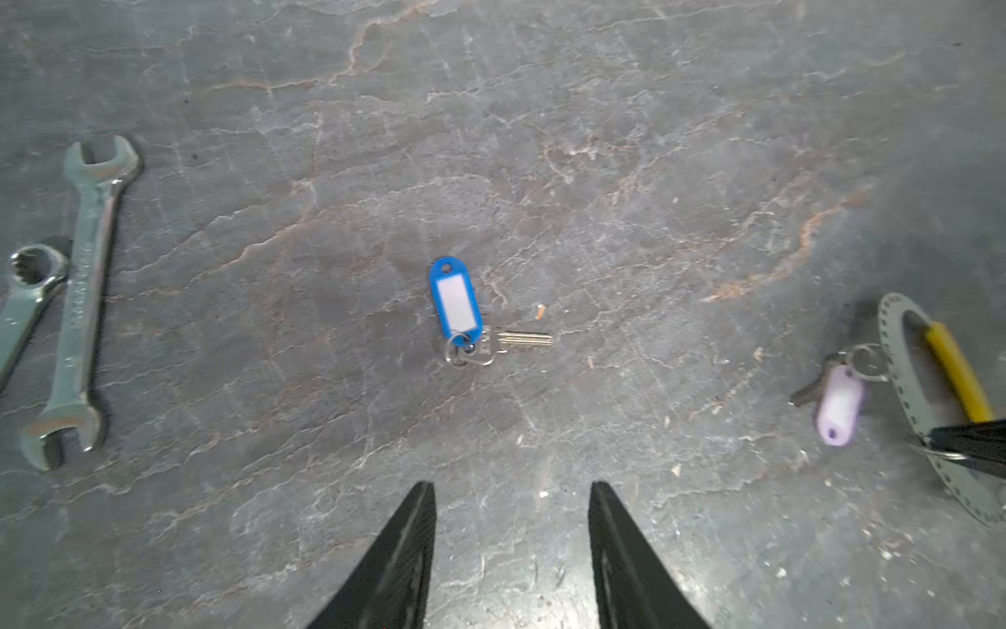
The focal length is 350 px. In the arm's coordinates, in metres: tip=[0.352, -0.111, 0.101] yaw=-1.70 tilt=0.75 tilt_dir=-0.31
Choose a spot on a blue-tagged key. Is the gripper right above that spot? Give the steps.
Blue-tagged key: at (457, 305)
Spot straight below the gripper: (476, 460)
Gap right in the picture ≈ -0.012 m
Gap up in the picture ≈ 0.076 m
Picture right, in the arm's axes = (cos(yaw), sin(yaw)) = (cos(-1.70), sin(-1.70)) = (-0.129, -0.992)
Picture up, in the arm's axes = (-sin(yaw), cos(yaw)) = (0.992, -0.129)
Move = gap right · picture right + gap up · picture up = -0.012 · (-0.129, -0.992) + 0.076 · (0.992, -0.129) = (0.077, 0.002) m
Target = tip + move = (0.352, -0.111) + (0.077, 0.002) = (0.429, -0.109) m
Distance to move = √(0.077² + 0.002²) = 0.077 m
Lined up (within 0.02 m)? 0.077 ≥ 0.02, so no
